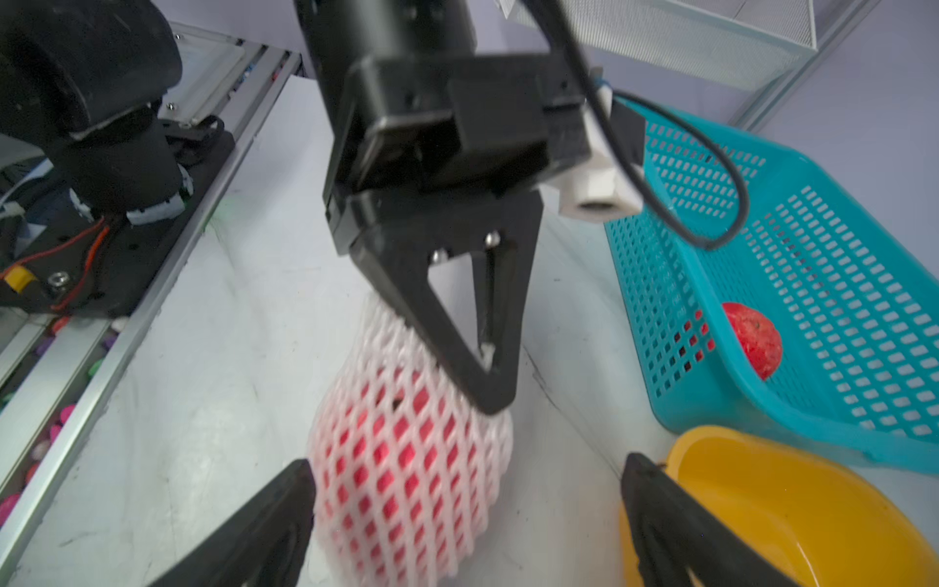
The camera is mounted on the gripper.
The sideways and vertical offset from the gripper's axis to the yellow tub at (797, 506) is 8.7 inches to the right and 5.2 inches down.
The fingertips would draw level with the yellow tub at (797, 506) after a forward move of 2.9 inches.
